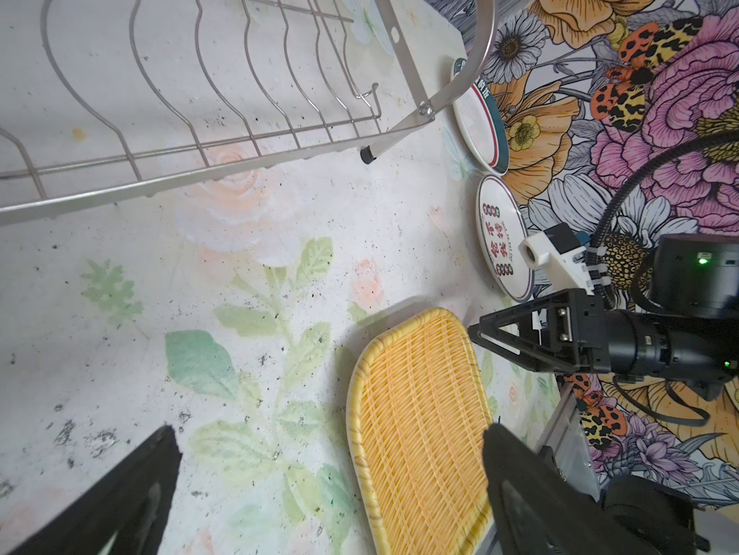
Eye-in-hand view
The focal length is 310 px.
the yellow woven plate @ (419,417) offset left or right of the jaws - right 8.0 centimetres
the dish rack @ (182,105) up/down from approach axis (gripper frame) - up 8.5 centimetres
depth of the yellow woven plate - 29.3 centimetres
the dish rack distance along gripper axis - 17.3 centimetres
the dish rack lateral displacement from the fingertips - left 10.3 centimetres
